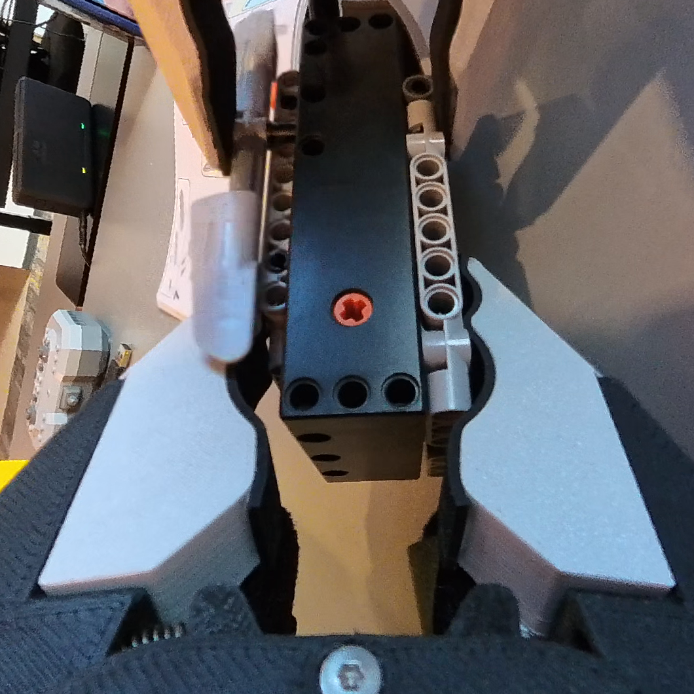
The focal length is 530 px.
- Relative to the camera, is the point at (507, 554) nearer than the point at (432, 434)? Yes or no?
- Yes.
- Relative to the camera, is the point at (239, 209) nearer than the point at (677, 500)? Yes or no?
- No.
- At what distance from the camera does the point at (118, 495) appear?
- The point at (118, 495) sits about 0.08 m away.
